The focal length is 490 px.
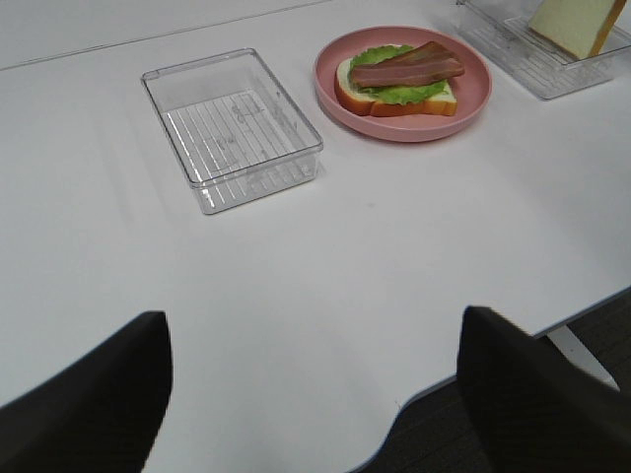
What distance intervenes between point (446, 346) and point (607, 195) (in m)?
0.255

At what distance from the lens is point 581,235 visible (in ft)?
1.518

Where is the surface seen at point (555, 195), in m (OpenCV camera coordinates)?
(0.244, -0.019, 0.496)

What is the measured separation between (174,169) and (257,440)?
286 millimetres

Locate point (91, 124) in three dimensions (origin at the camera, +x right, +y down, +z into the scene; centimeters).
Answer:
(-25.0, -10.2, 55.2)

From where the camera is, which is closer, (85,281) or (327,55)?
(85,281)

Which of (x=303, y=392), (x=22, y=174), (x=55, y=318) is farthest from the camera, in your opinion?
(x=22, y=174)

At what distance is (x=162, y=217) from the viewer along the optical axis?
1.530ft

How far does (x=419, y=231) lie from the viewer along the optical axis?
0.461 metres

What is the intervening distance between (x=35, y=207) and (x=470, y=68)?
0.507 m

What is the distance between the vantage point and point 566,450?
7.6cm

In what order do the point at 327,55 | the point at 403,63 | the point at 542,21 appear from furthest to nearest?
the point at 542,21 > the point at 327,55 > the point at 403,63

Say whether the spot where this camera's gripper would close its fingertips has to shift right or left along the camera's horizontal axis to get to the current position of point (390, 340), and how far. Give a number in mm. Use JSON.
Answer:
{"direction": "right", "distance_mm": 62}

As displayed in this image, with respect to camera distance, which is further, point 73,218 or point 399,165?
point 399,165

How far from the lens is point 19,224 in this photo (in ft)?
1.500

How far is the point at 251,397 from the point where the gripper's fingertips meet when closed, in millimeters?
261

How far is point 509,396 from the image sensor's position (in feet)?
0.314

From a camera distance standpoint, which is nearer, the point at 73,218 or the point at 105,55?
the point at 73,218

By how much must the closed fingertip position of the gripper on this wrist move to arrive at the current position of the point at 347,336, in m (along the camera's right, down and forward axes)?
(0.027, 0.066, 0.269)

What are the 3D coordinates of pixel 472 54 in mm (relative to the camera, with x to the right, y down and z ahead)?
(195, -197, 602)

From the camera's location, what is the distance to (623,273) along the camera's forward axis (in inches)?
17.12

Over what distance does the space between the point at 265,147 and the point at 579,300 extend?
33.5 centimetres

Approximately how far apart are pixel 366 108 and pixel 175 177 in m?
0.226

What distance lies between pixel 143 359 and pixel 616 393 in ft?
0.286

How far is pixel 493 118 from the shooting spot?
1.885 ft

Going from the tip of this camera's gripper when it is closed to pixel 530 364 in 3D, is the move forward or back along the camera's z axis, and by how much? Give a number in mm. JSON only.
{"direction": "back", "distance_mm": 32}

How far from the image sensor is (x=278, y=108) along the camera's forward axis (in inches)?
21.61
